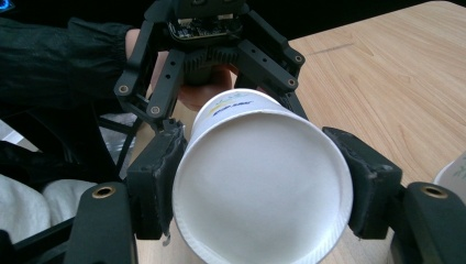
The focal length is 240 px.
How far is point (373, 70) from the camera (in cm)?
35.6
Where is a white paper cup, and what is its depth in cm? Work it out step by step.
Pixel: (263, 187)
Edge pixels: (176, 176), (350, 176)
Apparent span = 350 − 176 = 174 px
Physical span ≈ 5.1 cm
Depth = focal length × physical span ÷ apparent span = 240 × 5.1 ÷ 174 = 7.0 cm
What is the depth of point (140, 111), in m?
0.135
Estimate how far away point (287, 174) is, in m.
0.069
